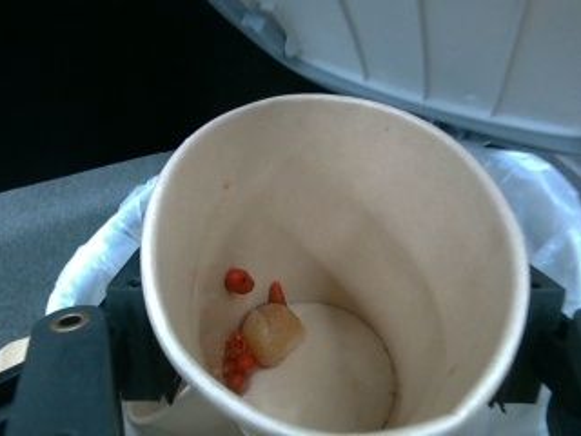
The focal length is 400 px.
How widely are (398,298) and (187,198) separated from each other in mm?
76

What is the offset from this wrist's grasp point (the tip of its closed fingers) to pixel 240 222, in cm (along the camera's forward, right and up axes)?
(0.6, -2.0, 0.5)

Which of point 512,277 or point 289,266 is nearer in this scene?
point 512,277

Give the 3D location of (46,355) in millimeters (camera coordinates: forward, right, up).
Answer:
(57, -36, -20)

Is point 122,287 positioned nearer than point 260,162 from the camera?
Yes

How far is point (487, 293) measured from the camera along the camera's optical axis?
78 mm

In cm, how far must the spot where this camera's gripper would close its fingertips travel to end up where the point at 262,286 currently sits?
4.6

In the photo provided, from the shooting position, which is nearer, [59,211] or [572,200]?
[572,200]

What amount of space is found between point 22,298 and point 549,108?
137.1 centimetres

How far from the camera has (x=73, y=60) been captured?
99.1 cm

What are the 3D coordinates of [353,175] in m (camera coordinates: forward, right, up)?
(0.113, 0.018, 0.012)

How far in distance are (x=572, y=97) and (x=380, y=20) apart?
0.08 metres

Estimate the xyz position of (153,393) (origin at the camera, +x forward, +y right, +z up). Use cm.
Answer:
(7.8, -2.7, -3.5)

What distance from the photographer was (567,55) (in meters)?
0.13

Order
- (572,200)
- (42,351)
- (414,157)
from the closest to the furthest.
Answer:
(42,351) < (414,157) < (572,200)

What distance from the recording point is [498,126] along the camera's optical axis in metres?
0.18

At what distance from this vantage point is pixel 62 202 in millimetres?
1427

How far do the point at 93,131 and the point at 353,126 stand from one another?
4.136ft

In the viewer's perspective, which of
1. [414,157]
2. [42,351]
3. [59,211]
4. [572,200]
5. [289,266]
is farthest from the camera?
[59,211]

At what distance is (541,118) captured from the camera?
0.17 metres

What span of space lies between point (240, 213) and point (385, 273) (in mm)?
52

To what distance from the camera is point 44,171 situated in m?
1.23

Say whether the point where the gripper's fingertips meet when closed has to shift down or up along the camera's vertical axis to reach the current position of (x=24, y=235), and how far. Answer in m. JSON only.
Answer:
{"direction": "down", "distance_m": 0.053}

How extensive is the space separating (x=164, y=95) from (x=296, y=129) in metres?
1.15

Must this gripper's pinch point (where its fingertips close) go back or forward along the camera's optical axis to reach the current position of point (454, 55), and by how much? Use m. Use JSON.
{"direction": "forward", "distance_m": 0.045}

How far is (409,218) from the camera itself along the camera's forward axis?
0.345 feet

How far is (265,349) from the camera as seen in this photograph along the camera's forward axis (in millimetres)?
132
